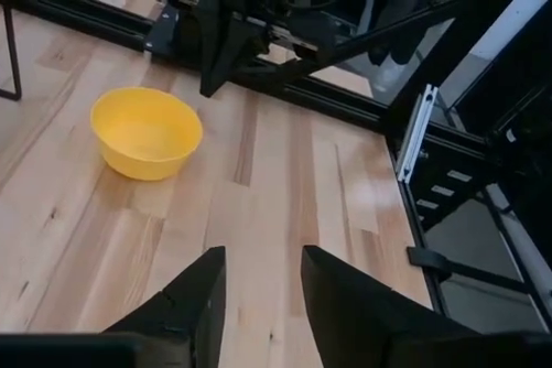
Prompt: Which side would I find the yellow mini bowl at pixel (148, 128) on relative to my fingers, left or right?
Response: left

Prompt: How far to go forward till I'm level with the yellow mini bowl at pixel (148, 128) (cm)?
Response: 34.5cm

